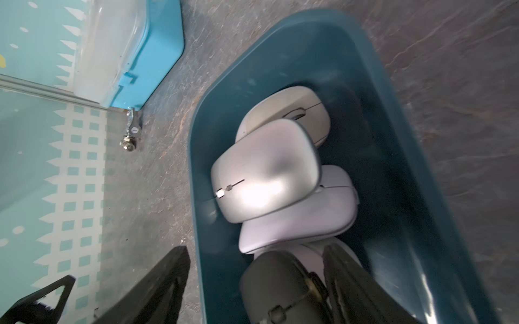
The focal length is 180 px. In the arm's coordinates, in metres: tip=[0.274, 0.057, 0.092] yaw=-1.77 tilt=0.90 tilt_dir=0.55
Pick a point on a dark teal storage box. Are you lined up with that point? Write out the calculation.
Dark teal storage box: at (316, 52)
Going straight down, the gripper lands at: (292, 243)
Gap right in the image ≈ 0.019 m
Gap up in the image ≈ 0.128 m
Image right, in the arm's axes = (cos(yaw), sin(yaw)) = (cos(-1.77), sin(-1.77)) = (-0.198, -0.980)
Image up, in the arm's axes = (-sin(yaw), cos(yaw)) = (0.980, -0.198)
Move = gap right · image right + gap up · image up = 0.019 · (-0.198, -0.980) + 0.128 · (0.980, -0.198) = (0.122, -0.044) m
New position = tip + move = (0.274, 0.057) + (0.122, -0.044) = (0.396, 0.013) m
Distance to move = √(0.122² + (-0.044)²) = 0.130 m
Lined up (within 0.02 m)? 0.130 ≥ 0.02, so no
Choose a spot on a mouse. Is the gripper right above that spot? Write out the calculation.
Mouse: at (296, 104)
Going straight down, the gripper lands at: (292, 243)
Gap right in the image ≈ -0.003 m
Gap up in the image ≈ 0.099 m
Image right, in the arm's axes = (cos(yaw), sin(yaw)) = (cos(-1.77), sin(-1.77)) = (-0.198, -0.980)
Image up, in the arm's axes = (-sin(yaw), cos(yaw)) = (0.980, -0.198)
Move = gap right · image right + gap up · image up = -0.003 · (-0.198, -0.980) + 0.099 · (0.980, -0.198) = (0.098, -0.017) m
New position = tip + move = (0.274, 0.057) + (0.098, -0.017) = (0.372, 0.040) m
Distance to move = √(0.098² + (-0.017)²) = 0.099 m
Lined up (within 0.02 m)? 0.099 ≥ 0.02, so no
